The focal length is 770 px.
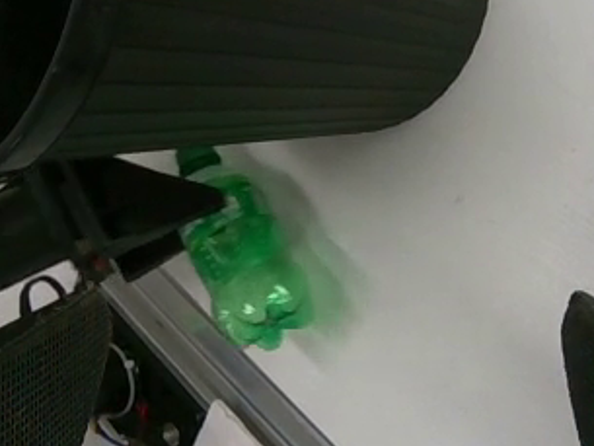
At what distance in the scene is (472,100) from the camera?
446 millimetres

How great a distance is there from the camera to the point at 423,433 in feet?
1.603

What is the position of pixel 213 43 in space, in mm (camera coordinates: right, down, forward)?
(-31, -67, 289)

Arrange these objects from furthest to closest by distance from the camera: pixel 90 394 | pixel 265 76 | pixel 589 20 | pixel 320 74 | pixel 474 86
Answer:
pixel 474 86 > pixel 589 20 > pixel 320 74 > pixel 265 76 > pixel 90 394

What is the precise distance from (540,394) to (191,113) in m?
0.260

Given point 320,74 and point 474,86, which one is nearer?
point 320,74

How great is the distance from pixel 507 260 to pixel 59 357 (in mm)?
349

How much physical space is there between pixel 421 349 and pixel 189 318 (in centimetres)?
23.0

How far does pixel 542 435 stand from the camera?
0.431m

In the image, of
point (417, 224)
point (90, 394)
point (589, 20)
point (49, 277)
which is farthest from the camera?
point (49, 277)

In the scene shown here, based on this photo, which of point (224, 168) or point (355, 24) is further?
point (224, 168)

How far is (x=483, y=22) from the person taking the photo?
0.436 meters

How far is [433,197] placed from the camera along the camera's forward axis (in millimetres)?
470

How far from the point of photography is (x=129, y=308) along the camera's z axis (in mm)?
700

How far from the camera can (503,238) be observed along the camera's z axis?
17.28 inches

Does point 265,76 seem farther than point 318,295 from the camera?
No

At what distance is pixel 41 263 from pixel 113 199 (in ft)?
0.203

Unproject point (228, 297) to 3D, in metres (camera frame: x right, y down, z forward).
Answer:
(-0.043, 0.048, 0.500)

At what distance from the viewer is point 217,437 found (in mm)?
614

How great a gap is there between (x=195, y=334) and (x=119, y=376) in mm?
89

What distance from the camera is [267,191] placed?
1.859 feet

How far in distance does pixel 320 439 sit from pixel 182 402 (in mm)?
145

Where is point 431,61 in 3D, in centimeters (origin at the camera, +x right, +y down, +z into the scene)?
(7.5, -9.0, 41.7)
